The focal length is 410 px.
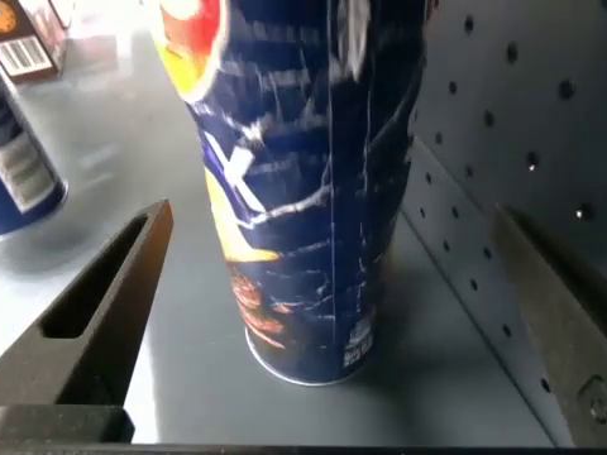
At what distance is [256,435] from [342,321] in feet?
0.252

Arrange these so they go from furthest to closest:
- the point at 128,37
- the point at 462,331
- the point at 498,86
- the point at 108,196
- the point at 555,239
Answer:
the point at 128,37, the point at 108,196, the point at 462,331, the point at 498,86, the point at 555,239

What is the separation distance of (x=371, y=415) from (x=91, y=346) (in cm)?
14.0

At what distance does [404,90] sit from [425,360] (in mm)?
144

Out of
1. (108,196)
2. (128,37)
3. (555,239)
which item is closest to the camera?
(555,239)

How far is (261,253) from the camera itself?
11.6 centimetres

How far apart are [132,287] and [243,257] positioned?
0.115ft

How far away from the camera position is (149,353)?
8.24 inches

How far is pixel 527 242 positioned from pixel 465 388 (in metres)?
0.109

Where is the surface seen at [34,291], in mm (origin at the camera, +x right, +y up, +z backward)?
(-153, -36, -234)

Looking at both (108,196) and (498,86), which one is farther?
(108,196)

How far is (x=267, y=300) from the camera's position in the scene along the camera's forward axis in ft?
0.442

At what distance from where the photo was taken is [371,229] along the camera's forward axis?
0.114 metres

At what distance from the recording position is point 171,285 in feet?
0.767

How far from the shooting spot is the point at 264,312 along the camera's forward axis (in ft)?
0.469

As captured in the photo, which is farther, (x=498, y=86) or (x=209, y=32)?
(x=498, y=86)

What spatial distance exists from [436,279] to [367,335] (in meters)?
0.070

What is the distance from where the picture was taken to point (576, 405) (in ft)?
0.274

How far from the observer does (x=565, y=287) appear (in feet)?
0.283

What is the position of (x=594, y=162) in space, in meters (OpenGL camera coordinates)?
(0.081, 0.018, -0.114)

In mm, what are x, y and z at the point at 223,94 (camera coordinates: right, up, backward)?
(-16, 26, -81)

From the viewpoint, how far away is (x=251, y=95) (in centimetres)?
7.9
